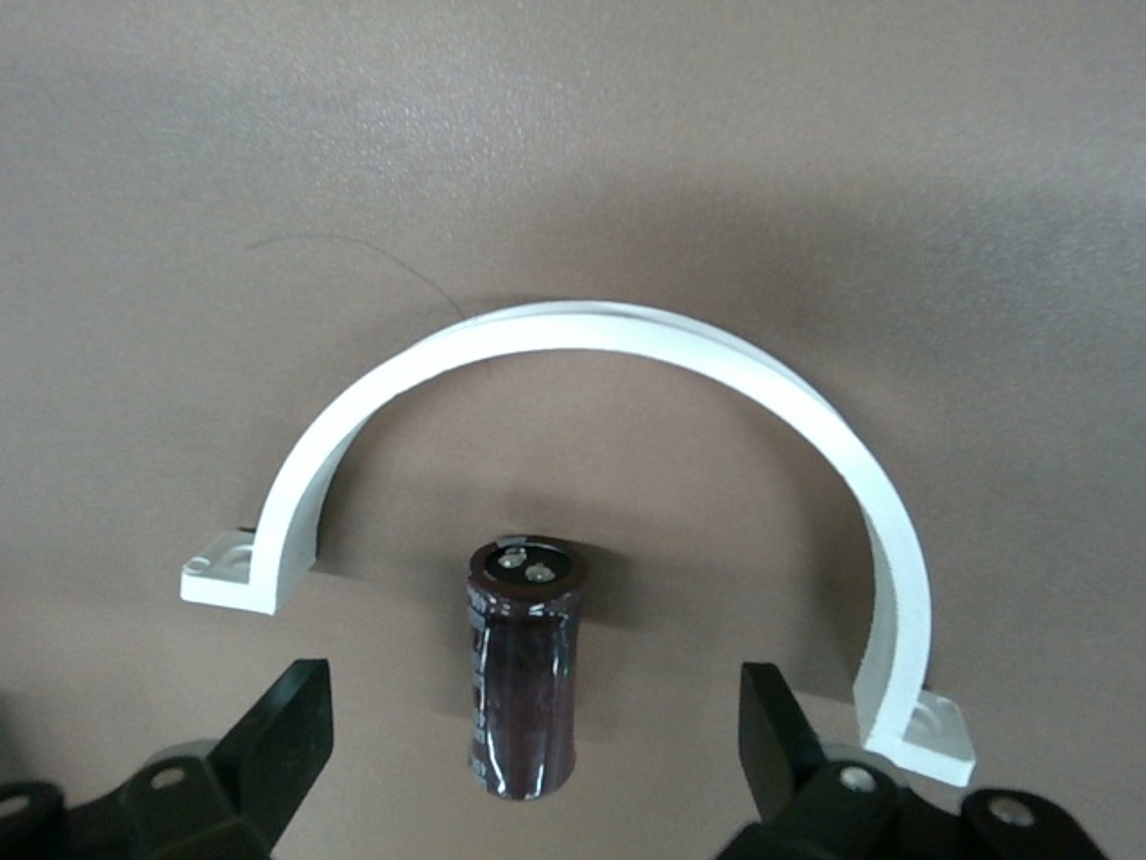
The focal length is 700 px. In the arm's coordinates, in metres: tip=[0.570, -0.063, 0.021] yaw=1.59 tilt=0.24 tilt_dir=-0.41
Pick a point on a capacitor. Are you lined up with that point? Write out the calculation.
Capacitor: pixel (525, 665)
Spot straight below the gripper: (537, 692)
Error right in the picture ≈ -0.002 m
Error up in the picture ≈ 0.009 m
Picture right, in the arm's axes = (cos(yaw), sin(yaw)) = (cos(1.59), sin(1.59)) = (-0.019, 1.000)
Picture up, in the arm's axes = (-sin(yaw), cos(yaw)) = (-1.000, -0.019)
Move = error right · picture right + error up · picture up = -0.002 · (-0.019, 1.000) + 0.009 · (-1.000, -0.019) = (-0.009, -0.002) m
Goal = tip + move = (0.570, -0.063) + (-0.009, -0.002) = (0.561, -0.065) m
Distance to move = √((-0.009)² + (-0.002)²) = 0.009 m
Lined up (within 0.02 m)? 0.009 < 0.02, so yes
